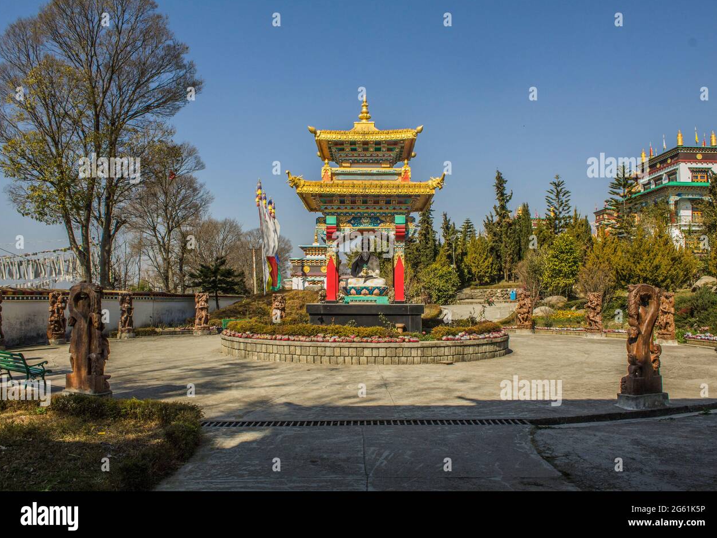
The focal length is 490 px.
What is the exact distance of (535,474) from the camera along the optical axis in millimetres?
5271

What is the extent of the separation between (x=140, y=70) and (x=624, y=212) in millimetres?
42913

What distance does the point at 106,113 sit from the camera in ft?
77.4

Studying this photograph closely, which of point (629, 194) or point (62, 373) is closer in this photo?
point (62, 373)

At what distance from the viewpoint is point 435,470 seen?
213 inches

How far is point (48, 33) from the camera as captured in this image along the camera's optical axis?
70.8ft

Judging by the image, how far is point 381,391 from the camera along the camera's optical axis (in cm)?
1037

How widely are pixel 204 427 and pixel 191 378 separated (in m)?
4.94

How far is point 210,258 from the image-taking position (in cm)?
5208

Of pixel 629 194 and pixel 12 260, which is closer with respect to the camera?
pixel 12 260

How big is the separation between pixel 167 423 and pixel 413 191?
14.4 meters

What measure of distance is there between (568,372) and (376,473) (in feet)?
29.8

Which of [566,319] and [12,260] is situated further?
[566,319]

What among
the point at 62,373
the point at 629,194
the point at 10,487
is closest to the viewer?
the point at 10,487

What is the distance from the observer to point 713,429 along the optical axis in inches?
276

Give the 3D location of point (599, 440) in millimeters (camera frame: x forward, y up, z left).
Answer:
(6634, -2313, -3263)

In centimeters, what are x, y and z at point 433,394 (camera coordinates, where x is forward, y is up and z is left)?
(996, -254, -151)

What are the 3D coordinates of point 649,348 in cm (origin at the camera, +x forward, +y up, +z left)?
(839, -137, -498)

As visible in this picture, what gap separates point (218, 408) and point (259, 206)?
100.0 ft

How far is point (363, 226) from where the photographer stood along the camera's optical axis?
66.9 ft

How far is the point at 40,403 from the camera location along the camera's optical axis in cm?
787

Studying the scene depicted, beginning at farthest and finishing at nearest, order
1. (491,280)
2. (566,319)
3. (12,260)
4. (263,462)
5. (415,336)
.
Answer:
(491,280)
(566,319)
(12,260)
(415,336)
(263,462)

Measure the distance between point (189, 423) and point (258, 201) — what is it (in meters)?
32.8
